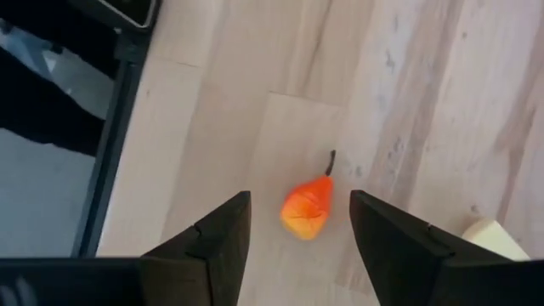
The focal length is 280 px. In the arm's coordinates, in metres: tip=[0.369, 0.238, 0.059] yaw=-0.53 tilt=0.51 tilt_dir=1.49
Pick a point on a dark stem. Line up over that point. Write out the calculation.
Dark stem: pixel (331, 162)
Going straight down, the gripper lands at: (309, 197)
Error right in the picture ≈ 0.011 m
Error up in the picture ≈ 0.019 m
Picture right, in the arm's axes = (cos(yaw), sin(yaw)) = (cos(-0.53), sin(-0.53)) = (0.863, -0.506)
Picture up, in the arm's axes = (-sin(yaw), cos(yaw)) = (0.506, 0.863)
Move = error right × picture right + error up × picture up = 0.011 × (0.863, -0.506) + 0.019 × (0.506, 0.863) = (0.019, 0.011) m
New position = tip + move = (0.369, 0.238) + (0.019, 0.011) = (0.388, 0.249) m
Length of the move = √(0.019² + 0.011²) = 0.022 m
Lined up before moving (within 0.02 m)? 0.022 ≥ 0.02, so no
